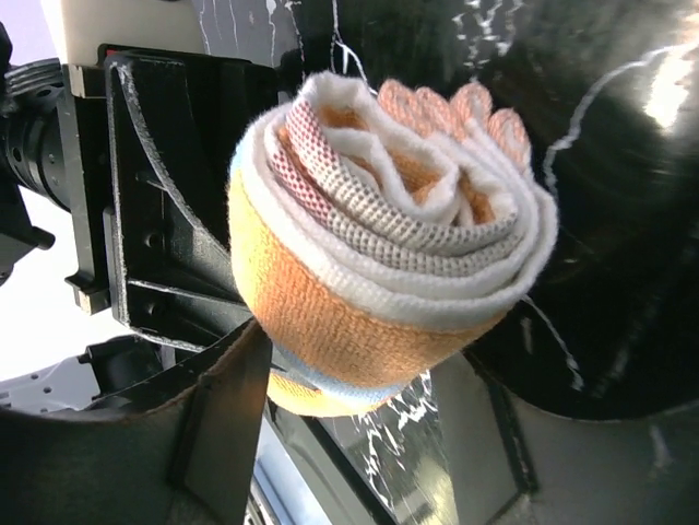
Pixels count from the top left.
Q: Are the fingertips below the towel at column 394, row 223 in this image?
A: yes
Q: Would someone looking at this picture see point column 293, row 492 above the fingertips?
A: no
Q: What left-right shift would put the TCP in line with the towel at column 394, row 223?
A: 9 millimeters to the right
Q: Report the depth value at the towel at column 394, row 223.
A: approximately 74 millimeters
